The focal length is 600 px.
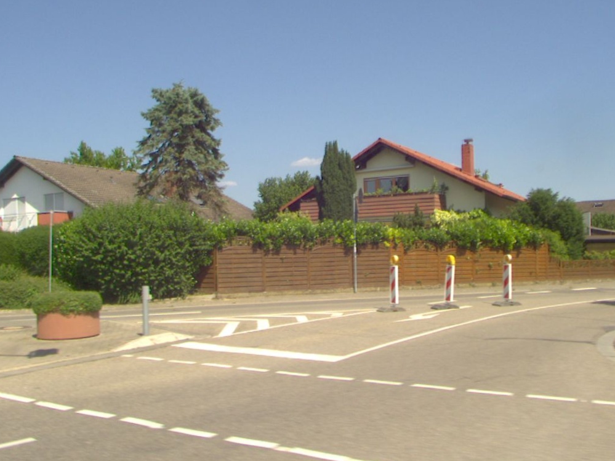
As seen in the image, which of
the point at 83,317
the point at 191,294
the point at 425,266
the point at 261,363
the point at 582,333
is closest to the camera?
the point at 261,363

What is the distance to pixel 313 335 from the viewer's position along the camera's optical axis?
1246 centimetres

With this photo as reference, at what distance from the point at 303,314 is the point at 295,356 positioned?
667 centimetres

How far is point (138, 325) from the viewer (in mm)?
14208

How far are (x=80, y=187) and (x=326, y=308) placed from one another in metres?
20.2

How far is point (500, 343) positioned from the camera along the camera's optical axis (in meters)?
11.0

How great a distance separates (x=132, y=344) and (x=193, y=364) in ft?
7.40

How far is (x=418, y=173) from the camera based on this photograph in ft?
108

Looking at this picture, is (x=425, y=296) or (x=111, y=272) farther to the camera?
(x=425, y=296)

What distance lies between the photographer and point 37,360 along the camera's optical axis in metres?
9.34

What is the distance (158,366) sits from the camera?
352 inches

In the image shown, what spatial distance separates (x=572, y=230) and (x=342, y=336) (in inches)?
819

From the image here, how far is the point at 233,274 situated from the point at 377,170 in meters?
14.7

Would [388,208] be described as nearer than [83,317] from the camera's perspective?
No

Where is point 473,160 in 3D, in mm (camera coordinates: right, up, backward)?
(9633, 3888, -35185)

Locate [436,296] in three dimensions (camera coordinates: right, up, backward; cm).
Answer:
(485, -241, -2257)

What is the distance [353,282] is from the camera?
23.7m

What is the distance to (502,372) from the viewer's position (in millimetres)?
8233

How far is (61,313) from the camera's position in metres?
11.7

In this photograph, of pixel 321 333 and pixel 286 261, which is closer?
pixel 321 333

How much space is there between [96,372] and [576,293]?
2049cm

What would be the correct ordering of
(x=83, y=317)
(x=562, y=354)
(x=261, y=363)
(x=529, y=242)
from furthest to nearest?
(x=529, y=242)
(x=83, y=317)
(x=562, y=354)
(x=261, y=363)

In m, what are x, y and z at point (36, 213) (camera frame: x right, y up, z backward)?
(-15.35, 0.92, -34.55)
